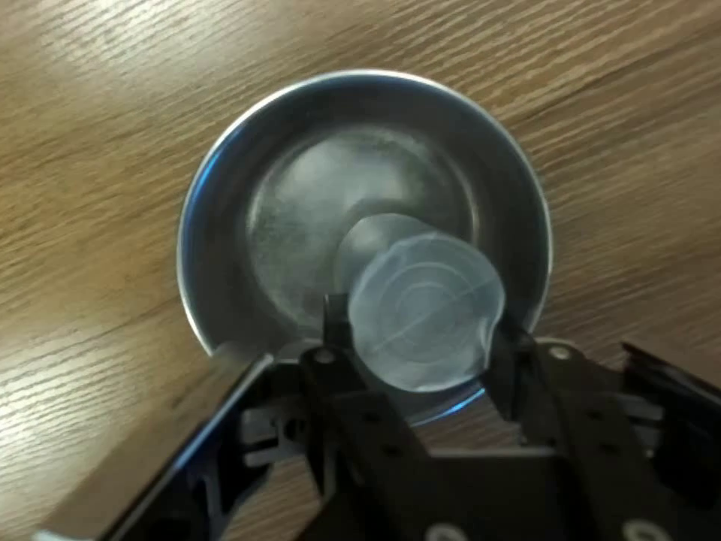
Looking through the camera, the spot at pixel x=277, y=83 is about 20.8 cm away.
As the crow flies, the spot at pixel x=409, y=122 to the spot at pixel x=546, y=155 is 5.9 cm.
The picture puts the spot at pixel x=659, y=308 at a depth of 23.4 cm.
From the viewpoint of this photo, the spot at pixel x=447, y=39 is 20.5 cm away.
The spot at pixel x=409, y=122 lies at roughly 19.5 cm from the camera.
